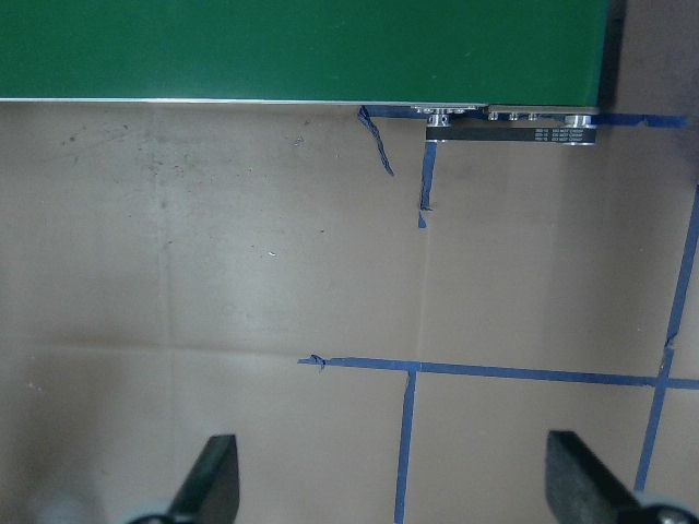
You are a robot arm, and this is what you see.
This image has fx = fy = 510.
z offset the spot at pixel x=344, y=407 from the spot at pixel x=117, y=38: 13.7cm
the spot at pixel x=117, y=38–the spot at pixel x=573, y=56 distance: 33.6cm
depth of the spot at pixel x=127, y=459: 55.0cm
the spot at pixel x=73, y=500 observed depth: 56.9cm
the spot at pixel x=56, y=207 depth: 48.8cm
